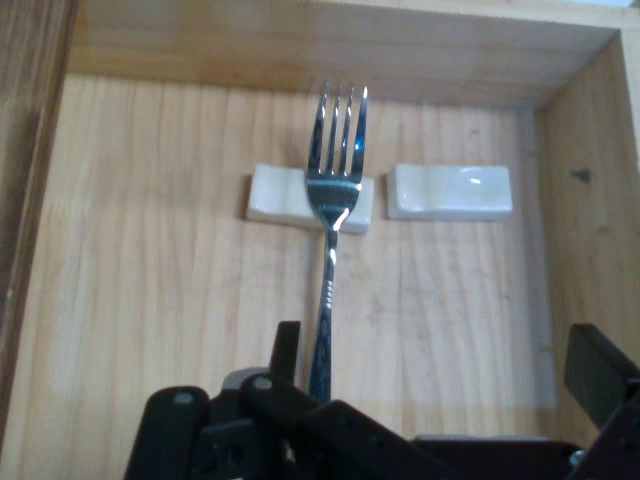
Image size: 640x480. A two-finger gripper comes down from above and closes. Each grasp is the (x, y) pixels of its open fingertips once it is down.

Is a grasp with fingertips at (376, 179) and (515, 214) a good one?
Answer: No

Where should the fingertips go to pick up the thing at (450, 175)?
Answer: [[443, 158], [448, 237]]

